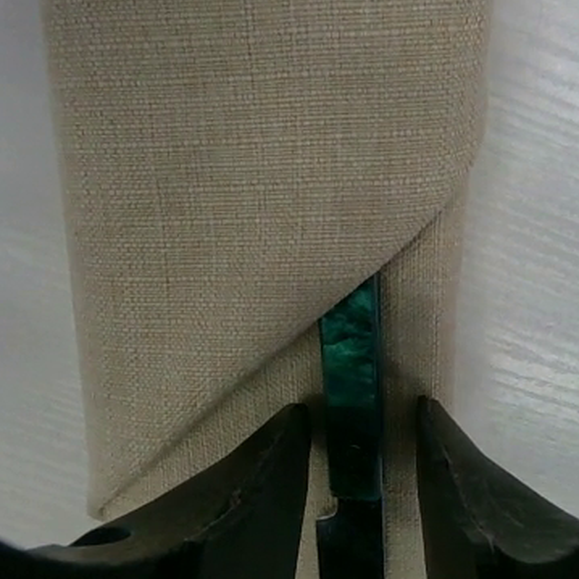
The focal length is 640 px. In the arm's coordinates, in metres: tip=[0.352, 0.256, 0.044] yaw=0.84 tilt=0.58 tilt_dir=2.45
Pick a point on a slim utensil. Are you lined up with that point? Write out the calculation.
Slim utensil: at (350, 354)
Going straight down, the gripper lands at: (361, 416)
Offset right in the image ≈ -0.001 m
Offset up in the image ≈ 0.016 m
Image right, in the arm's axes = (cos(yaw), sin(yaw)) = (cos(0.84), sin(0.84)) = (0.667, 0.745)
Image up, in the arm's axes = (-sin(yaw), cos(yaw)) = (-0.745, 0.667)
Move = offset right × image right + offset up × image up = -0.001 × (0.667, 0.745) + 0.016 × (-0.745, 0.667) = (-0.013, 0.010) m
New position = tip + move = (0.352, 0.256) + (-0.013, 0.010) = (0.339, 0.266) m
Length of the move = √((-0.013)² + 0.010²) = 0.016 m
Lined up (within 0.02 m)? 0.016 < 0.02, so yes
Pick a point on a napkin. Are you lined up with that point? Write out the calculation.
Napkin: at (252, 136)
Going straight down, the gripper lands at: (361, 416)
Offset right in the image ≈ -0.019 m
Offset up in the image ≈ 0.063 m
Image right, in the arm's axes = (cos(yaw), sin(yaw)) = (cos(0.84), sin(0.84)) = (0.667, 0.745)
Image up, in the arm's axes = (-sin(yaw), cos(yaw)) = (-0.745, 0.667)
Move = offset right × image right + offset up × image up = -0.019 × (0.667, 0.745) + 0.063 × (-0.745, 0.667) = (-0.060, 0.028) m
New position = tip + move = (0.352, 0.256) + (-0.060, 0.028) = (0.292, 0.284) m
Length of the move = √((-0.060)² + 0.028²) = 0.066 m
Lined up (within 0.02 m)? 0.066 ≥ 0.02, so no
